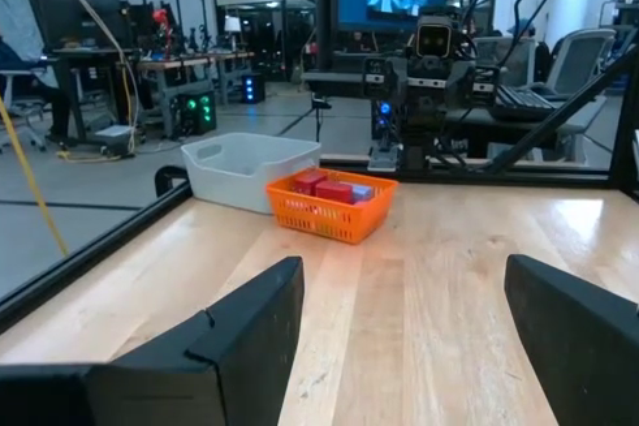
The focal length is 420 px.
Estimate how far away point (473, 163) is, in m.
0.838
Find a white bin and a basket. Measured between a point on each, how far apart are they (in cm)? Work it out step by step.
White bin: pixel (237, 160), depth ≈ 77.2 cm
Basket: pixel (341, 222), depth ≈ 51.9 cm
Offset across the image ≈ 22.6 cm
Depth offset = 77.2 - 51.9 = 25.3 cm
Straight-line distance = sqrt(offset across the image^2 + depth offset^2) = sqrt(22.6^2 + 25.3^2) = 33.9 cm
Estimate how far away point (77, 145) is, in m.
4.013
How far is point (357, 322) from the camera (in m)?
0.383
